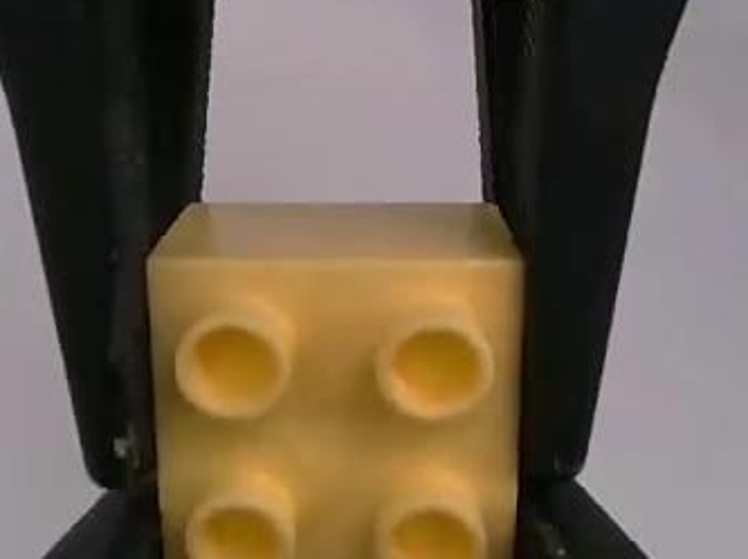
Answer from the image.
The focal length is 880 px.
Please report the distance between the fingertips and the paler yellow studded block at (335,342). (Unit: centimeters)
3
